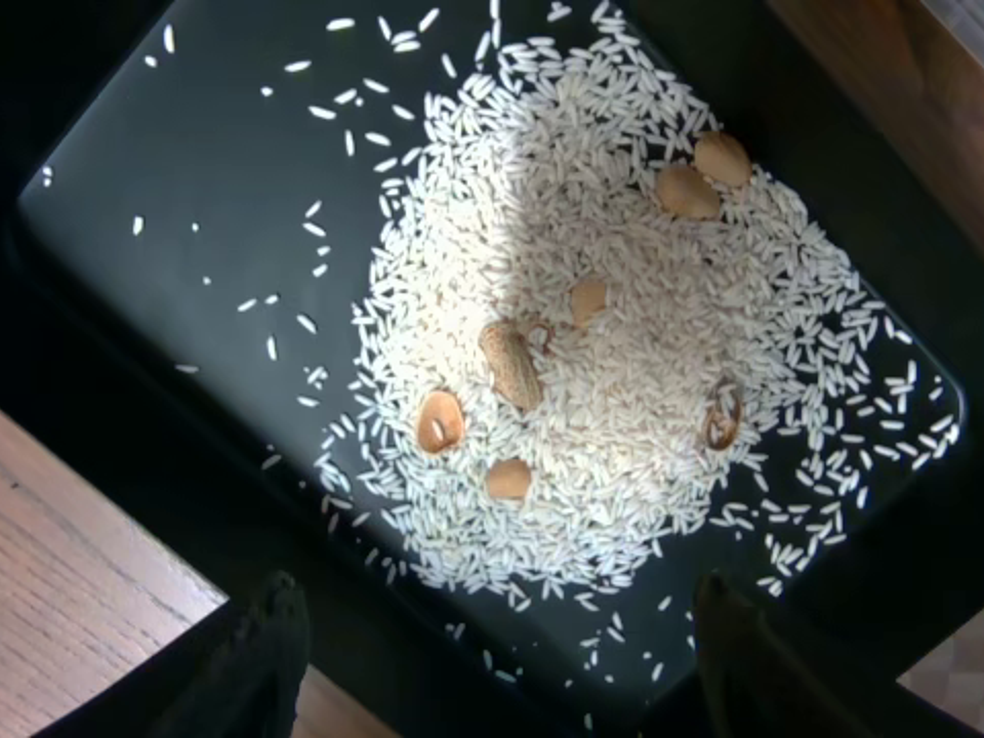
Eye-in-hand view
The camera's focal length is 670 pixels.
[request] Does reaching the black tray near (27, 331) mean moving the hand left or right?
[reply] left
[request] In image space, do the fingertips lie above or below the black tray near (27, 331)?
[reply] below
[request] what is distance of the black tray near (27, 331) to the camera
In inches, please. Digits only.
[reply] 7.0
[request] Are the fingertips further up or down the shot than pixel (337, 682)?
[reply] up
